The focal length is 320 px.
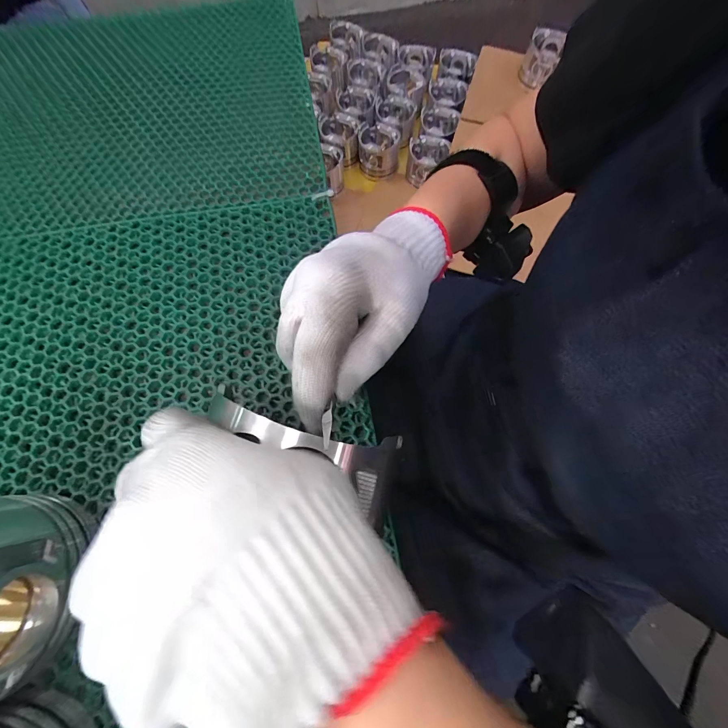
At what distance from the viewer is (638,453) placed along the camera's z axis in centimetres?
15.2

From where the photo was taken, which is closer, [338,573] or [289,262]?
[338,573]

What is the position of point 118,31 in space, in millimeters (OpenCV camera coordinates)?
(-301, -408, 392)

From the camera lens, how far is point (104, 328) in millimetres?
273

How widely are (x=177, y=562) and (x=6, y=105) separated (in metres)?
0.546

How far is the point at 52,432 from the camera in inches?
9.68

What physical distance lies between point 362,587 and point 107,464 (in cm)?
24.5

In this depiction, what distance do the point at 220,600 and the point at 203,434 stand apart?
58 mm

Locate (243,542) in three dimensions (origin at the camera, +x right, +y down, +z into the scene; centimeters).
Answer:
(-3.5, 5.2, 9.3)

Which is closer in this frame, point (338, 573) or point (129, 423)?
point (338, 573)

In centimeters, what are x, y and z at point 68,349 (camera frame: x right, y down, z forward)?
(-24.6, -1.2, 26.6)

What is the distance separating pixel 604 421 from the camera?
0.536ft

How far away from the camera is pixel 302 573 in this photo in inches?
3.53

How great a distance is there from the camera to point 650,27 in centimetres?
19.3

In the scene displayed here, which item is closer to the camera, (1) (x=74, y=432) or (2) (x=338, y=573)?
(2) (x=338, y=573)

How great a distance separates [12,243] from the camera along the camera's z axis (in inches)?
11.68

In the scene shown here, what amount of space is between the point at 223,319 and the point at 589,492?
29.0 cm

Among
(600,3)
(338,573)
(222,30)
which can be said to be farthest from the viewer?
(222,30)

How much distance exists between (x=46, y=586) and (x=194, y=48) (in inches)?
21.89

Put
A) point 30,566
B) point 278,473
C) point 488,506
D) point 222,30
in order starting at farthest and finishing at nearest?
point 222,30
point 488,506
point 30,566
point 278,473

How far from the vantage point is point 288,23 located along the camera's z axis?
399mm

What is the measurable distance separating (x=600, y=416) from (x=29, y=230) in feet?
1.590

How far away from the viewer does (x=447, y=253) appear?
0.217m
